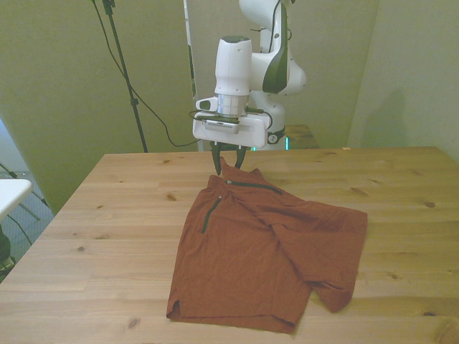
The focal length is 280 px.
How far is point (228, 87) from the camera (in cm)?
65.6
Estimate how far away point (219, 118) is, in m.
0.71
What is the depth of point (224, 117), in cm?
69.8
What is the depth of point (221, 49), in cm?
63.4
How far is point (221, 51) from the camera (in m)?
0.64
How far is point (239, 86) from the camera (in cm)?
65.7
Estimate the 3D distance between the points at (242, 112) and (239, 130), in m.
0.05
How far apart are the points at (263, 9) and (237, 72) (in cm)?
24.5
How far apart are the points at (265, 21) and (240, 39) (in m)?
0.20
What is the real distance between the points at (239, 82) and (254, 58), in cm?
10.4
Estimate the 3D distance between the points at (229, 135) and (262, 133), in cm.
8.7
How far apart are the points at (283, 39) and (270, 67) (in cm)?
9.8
